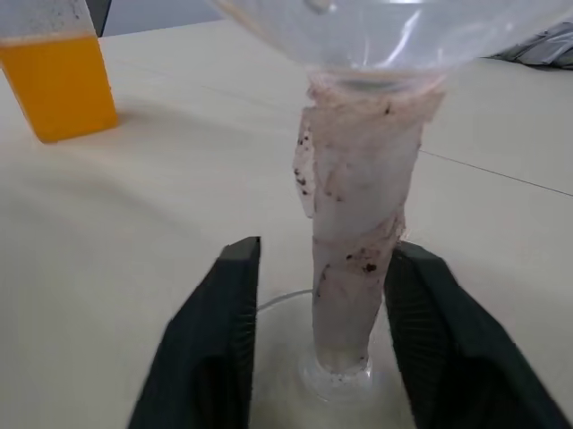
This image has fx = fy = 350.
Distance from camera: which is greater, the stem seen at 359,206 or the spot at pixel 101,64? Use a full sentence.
Between the stem seen at 359,206 and the spot at pixel 101,64, the one lying at greater depth is the spot at pixel 101,64.
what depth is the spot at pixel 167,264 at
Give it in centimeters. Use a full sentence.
In this image, the depth of the spot at pixel 167,264 is roughly 13.3 centimeters.
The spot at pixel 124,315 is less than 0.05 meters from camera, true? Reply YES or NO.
NO
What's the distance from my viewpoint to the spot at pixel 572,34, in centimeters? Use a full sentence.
Looking through the camera, the spot at pixel 572,34 is about 37.3 centimeters away.
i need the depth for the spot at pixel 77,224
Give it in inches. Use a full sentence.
The z-distance from the camera to the spot at pixel 77,224 is 6.1 inches.
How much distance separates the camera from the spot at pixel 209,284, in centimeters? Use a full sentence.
The spot at pixel 209,284 sits 7.2 centimeters from the camera.
